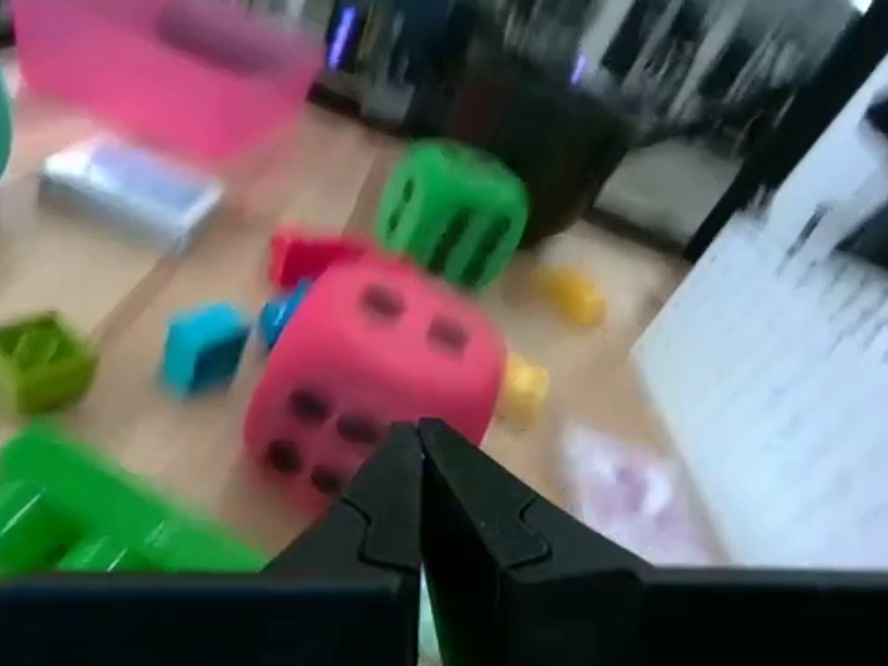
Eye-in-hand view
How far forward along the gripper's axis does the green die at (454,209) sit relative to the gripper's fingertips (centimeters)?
29.5 cm.
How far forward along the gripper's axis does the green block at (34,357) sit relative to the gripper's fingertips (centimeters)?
11.1 cm.
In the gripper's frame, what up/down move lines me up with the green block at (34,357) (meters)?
0.028 m down.
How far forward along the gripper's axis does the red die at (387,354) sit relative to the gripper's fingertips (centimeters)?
9.1 cm.
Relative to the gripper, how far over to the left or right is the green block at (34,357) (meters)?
0.134 m to the left.
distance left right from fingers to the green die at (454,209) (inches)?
1.9 in to the right.
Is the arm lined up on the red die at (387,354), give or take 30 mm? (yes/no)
Yes.
